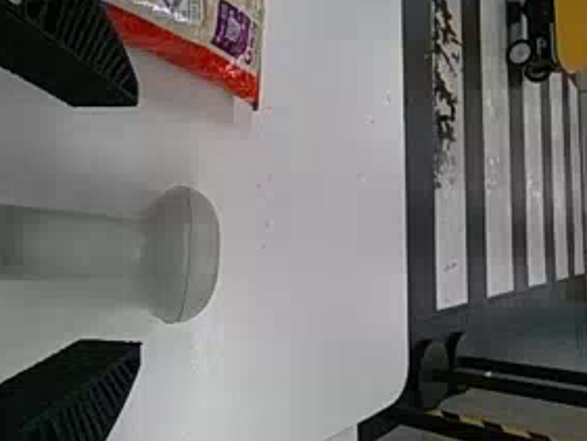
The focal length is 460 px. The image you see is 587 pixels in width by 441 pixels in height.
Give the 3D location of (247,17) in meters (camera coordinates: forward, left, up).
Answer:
(0.272, 0.027, 0.122)

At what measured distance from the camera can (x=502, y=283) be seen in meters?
3.02

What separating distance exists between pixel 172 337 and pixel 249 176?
12.3cm

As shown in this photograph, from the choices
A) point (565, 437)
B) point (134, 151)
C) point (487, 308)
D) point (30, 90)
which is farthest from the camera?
point (487, 308)

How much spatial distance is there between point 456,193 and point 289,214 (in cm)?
231.6

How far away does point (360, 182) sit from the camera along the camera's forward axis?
437 millimetres

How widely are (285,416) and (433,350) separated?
76.71 inches

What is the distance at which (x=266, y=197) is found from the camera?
34.2 cm

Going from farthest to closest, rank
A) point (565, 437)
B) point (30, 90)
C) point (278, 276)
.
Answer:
point (565, 437)
point (278, 276)
point (30, 90)

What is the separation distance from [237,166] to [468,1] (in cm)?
297.4

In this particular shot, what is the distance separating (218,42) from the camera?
258mm

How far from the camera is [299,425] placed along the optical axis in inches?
14.29

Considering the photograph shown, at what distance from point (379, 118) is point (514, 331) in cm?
324.1

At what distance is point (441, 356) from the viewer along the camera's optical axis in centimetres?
216.8

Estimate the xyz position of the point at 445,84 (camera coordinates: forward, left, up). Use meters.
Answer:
(2.444, -0.831, 0.741)

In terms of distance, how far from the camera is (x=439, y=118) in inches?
93.15

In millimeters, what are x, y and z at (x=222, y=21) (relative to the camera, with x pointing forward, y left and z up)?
(255, 40, 112)

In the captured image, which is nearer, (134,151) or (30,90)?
(30,90)

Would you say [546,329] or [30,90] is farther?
[546,329]

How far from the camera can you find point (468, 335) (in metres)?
2.55

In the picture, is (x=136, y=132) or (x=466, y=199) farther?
(x=466, y=199)

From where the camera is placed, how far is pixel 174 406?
279mm

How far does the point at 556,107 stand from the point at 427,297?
131.45 inches
